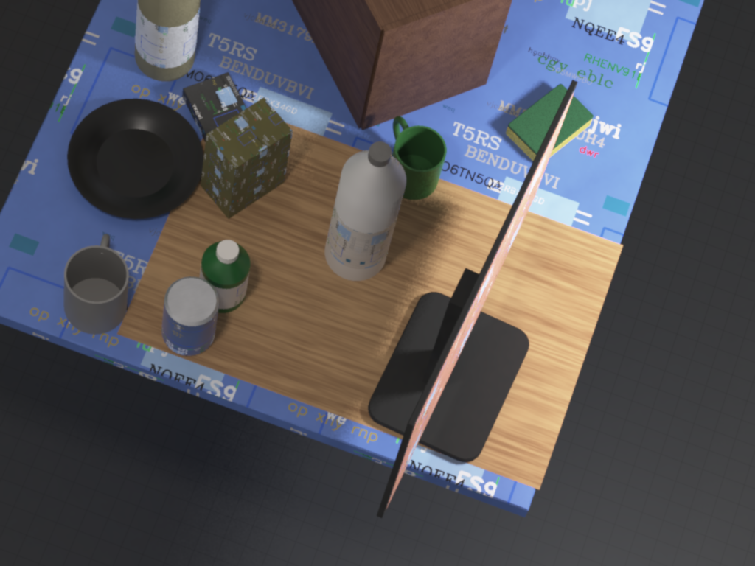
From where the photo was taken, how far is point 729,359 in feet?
14.761

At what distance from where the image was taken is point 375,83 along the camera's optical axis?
11.863 ft

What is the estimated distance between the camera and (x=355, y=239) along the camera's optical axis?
3.518 m

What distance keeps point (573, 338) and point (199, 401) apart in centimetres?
93.0

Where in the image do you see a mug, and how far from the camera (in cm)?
[419,158], 372.4 cm

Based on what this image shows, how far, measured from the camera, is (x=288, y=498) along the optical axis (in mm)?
4298

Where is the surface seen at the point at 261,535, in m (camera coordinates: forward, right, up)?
(4.265, -0.193, -0.420)

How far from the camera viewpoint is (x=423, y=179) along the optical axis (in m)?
3.641

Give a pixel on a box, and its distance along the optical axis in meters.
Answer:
[245,158], 3.518 meters

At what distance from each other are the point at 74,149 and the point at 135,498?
2.704 feet

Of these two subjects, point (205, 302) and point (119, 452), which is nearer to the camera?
point (205, 302)

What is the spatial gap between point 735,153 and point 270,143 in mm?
1395

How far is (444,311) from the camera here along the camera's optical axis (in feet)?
11.875

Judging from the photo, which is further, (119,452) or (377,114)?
(119,452)

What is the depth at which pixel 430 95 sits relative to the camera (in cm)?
373.7

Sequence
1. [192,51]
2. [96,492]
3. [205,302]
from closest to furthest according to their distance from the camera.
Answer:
1. [205,302]
2. [192,51]
3. [96,492]

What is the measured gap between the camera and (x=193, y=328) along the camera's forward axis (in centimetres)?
346.8

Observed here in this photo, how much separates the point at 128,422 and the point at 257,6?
2.826 feet

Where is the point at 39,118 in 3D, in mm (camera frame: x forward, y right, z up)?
(4544, -598, 292)
